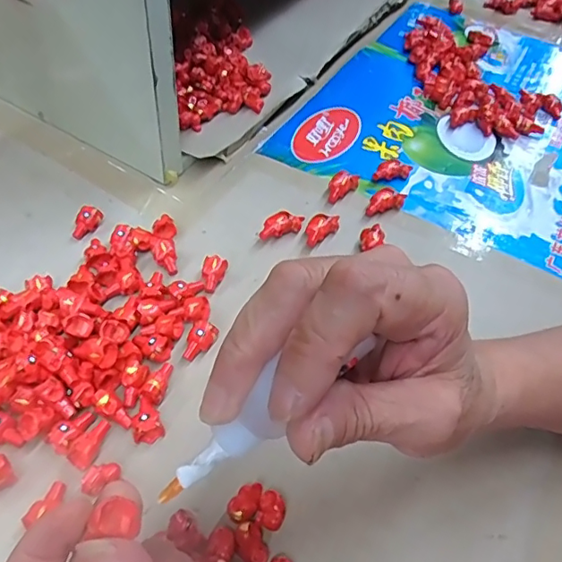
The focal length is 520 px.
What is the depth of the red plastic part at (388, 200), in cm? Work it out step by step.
Edge pixels: (366, 207), (406, 196)
Real size ≈ 3.4 cm
Apparent size = √((406 − 366)² + (207 − 196)²) = 41 px
Distance = focal length × real size ÷ apparent size = 520 × 3.4 ÷ 41 = 43.1 cm
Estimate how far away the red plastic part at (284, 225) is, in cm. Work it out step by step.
Edge pixels: (260, 231), (303, 220)
Real size ≈ 3.5 cm
Apparent size = √((303 − 260)² + (231 − 220)²) = 44 px
Distance = focal length × real size ÷ apparent size = 520 × 3.5 ÷ 44 = 41.4 cm
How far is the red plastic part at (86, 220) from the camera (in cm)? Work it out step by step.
Edge pixels: (95, 207), (77, 240)
Real size ≈ 2.8 cm
Apparent size = √((95 − 77)² + (240 − 207)²) = 38 px
Distance = focal length × real size ÷ apparent size = 520 × 2.8 ÷ 38 = 38.3 cm
